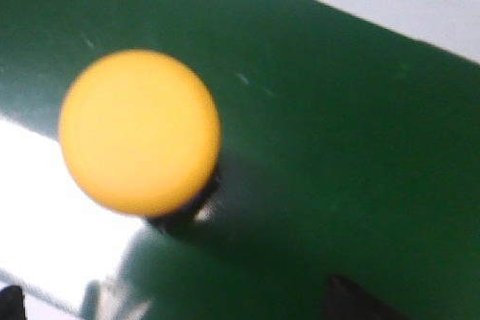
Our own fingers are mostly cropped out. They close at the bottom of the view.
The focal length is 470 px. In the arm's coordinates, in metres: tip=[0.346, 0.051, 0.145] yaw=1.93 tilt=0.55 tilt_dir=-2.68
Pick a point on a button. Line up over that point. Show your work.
Button: at (140, 127)
Where the gripper would land: (188, 302)
Error right in the picture ≈ -0.005 m
Error up in the picture ≈ 0.040 m
Picture right, in the arm's axes = (cos(yaw), sin(yaw)) = (cos(1.93), sin(1.93)) = (-0.352, 0.936)
Picture up, in the arm's axes = (-sin(yaw), cos(yaw)) = (-0.936, -0.352)
Move = error right × picture right + error up × picture up = -0.005 × (-0.352, 0.936) + 0.040 × (-0.936, -0.352) = (-0.036, -0.019) m
New position = tip + move = (0.346, 0.051) + (-0.036, -0.019) = (0.310, 0.032) m
Distance to move = √((-0.036)² + (-0.019)²) = 0.041 m
Lined up before moving (within 0.02 m)? 0.041 ≥ 0.02, so no
